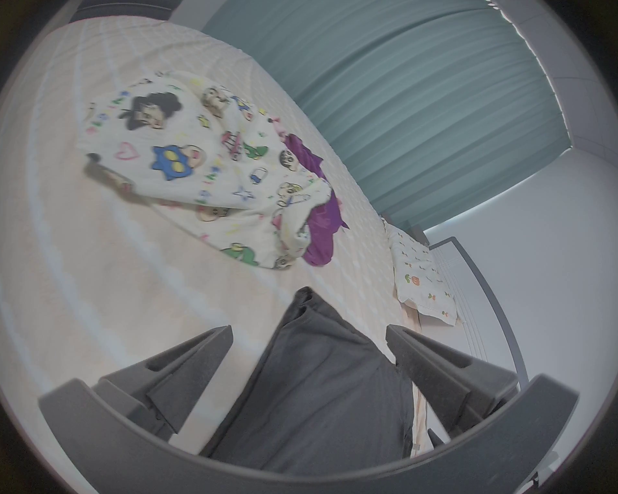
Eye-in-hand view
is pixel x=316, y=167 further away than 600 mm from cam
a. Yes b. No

b.

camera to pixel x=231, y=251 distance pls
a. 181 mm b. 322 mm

a.

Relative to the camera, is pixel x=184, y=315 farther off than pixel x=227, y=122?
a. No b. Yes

a.

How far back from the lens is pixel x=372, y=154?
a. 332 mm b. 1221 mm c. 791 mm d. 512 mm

b.

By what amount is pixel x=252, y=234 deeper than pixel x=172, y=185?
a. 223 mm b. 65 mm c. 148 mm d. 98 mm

b.

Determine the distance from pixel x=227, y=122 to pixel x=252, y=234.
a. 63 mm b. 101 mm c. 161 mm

c.

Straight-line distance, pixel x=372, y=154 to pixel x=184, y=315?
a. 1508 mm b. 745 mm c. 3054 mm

a.

